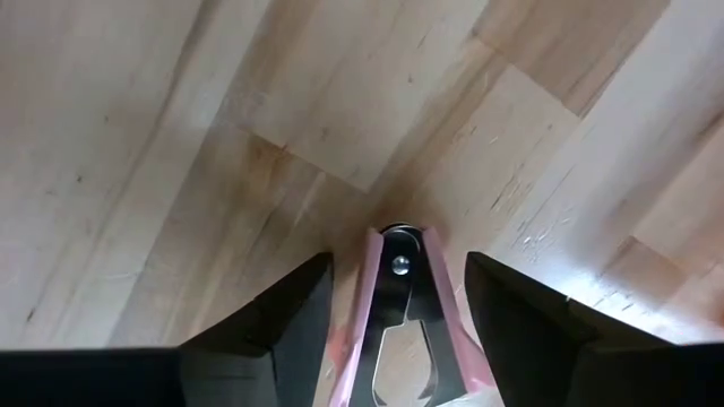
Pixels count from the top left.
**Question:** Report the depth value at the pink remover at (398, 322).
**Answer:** about 103 mm

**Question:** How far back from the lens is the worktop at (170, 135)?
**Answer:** about 87 mm

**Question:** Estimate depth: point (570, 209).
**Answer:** about 115 mm

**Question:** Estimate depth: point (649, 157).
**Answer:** about 113 mm

